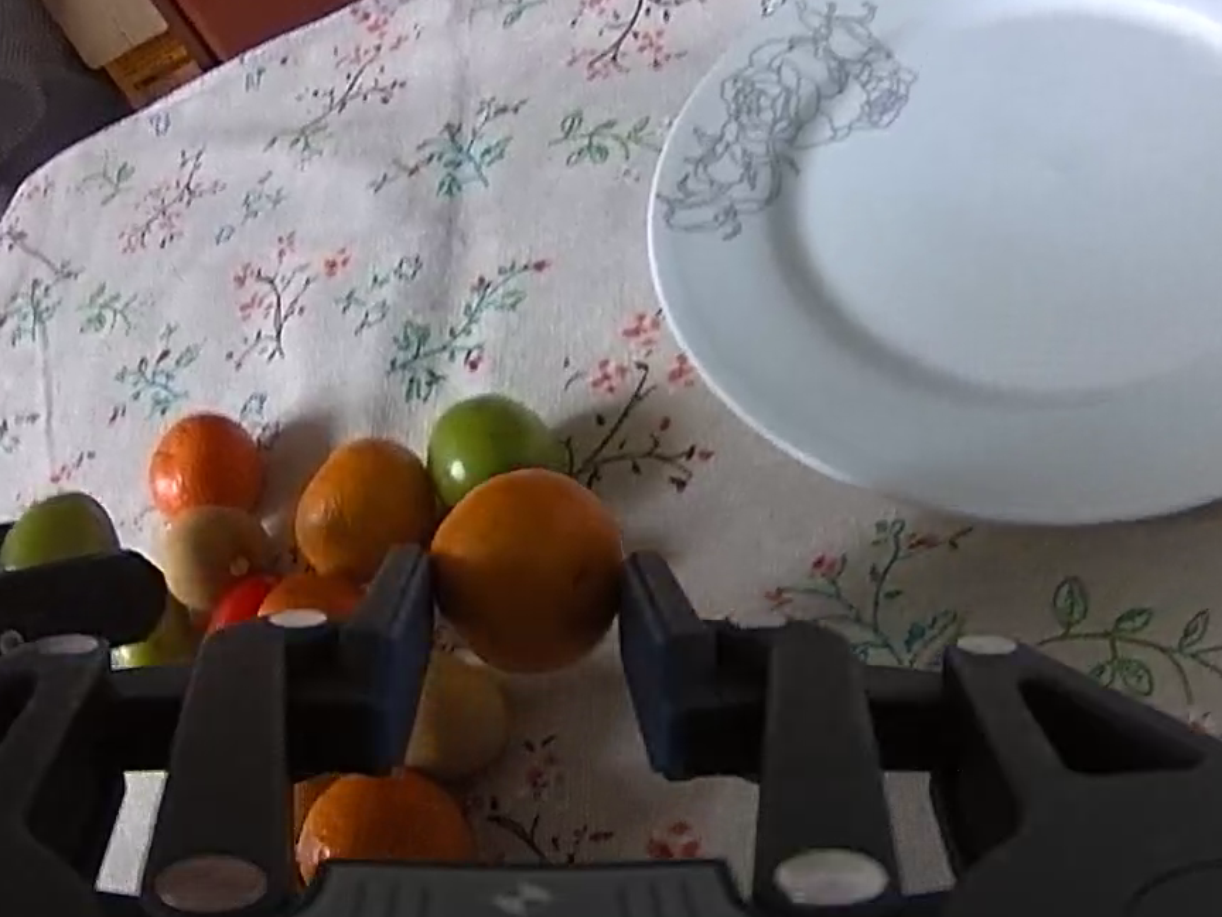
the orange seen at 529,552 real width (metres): 0.026
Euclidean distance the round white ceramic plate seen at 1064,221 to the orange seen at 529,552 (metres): 0.165
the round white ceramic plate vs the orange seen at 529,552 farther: round white ceramic plate
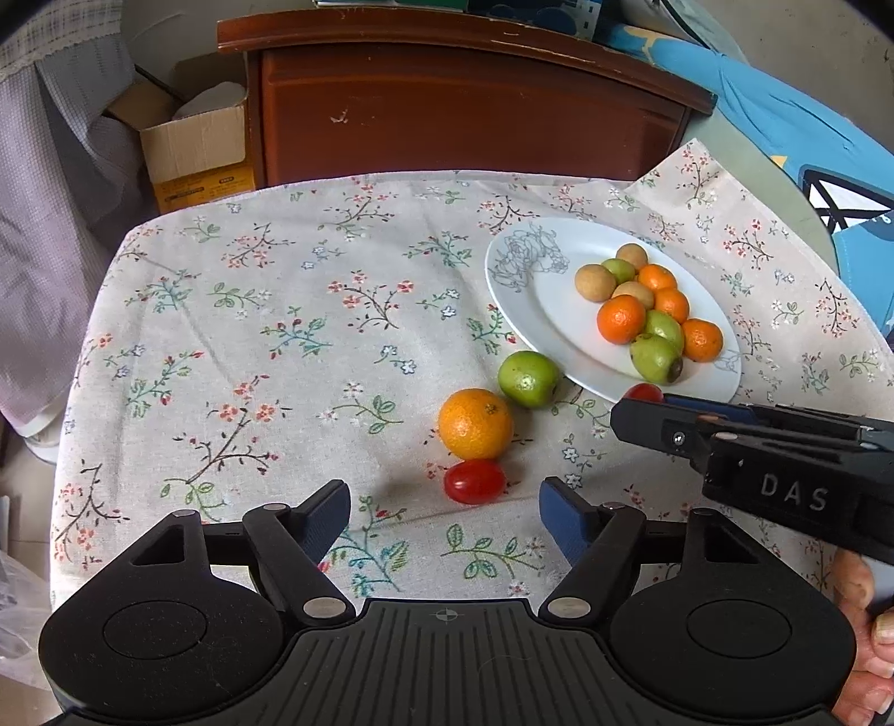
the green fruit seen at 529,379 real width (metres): 0.031
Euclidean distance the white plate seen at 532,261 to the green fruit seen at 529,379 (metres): 0.126
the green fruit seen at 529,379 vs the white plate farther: white plate
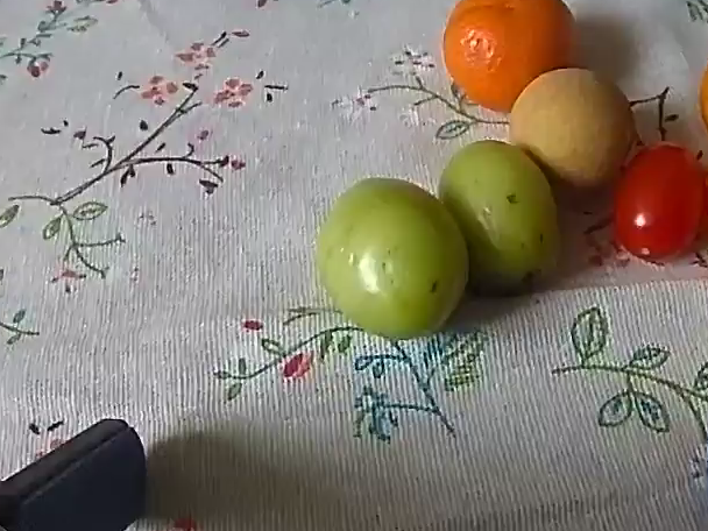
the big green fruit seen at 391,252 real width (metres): 0.029
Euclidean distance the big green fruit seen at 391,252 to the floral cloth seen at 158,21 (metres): 0.125
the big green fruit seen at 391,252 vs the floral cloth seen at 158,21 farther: floral cloth
